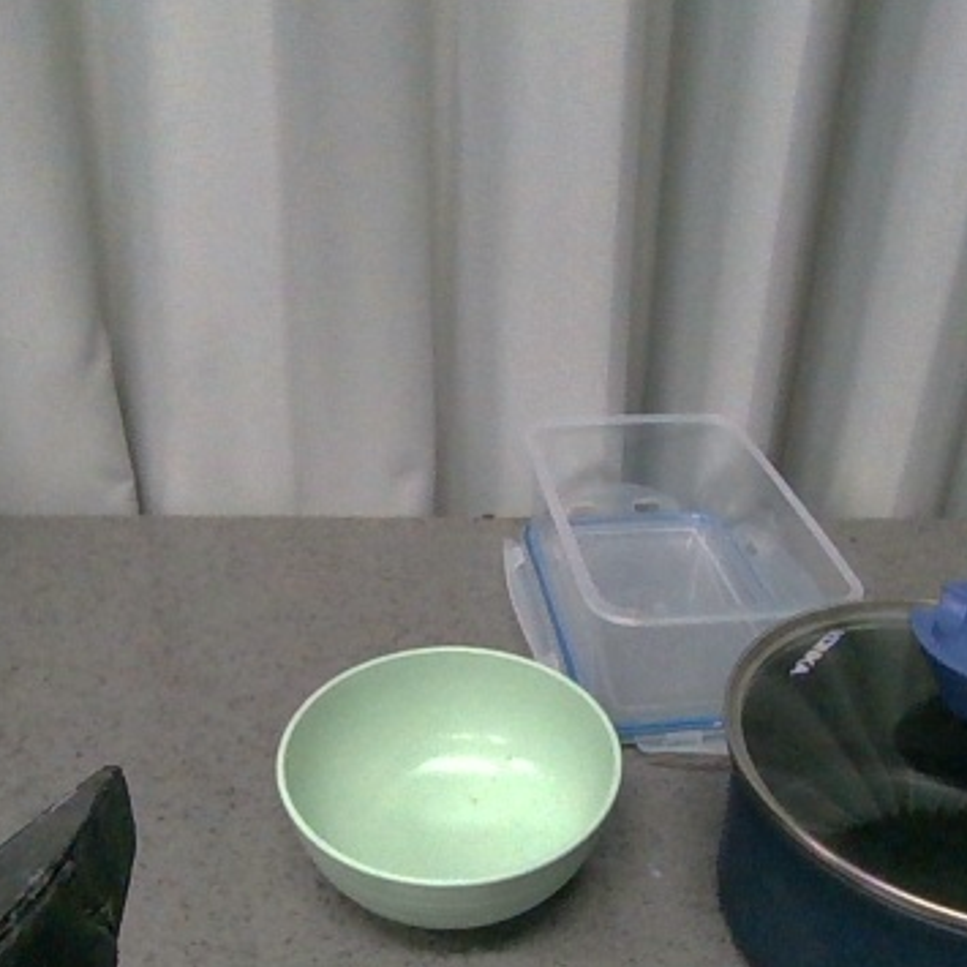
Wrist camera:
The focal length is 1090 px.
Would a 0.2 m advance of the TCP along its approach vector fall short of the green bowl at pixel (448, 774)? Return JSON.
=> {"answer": true}
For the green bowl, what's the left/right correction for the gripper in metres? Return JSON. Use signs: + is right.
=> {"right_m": -0.019}
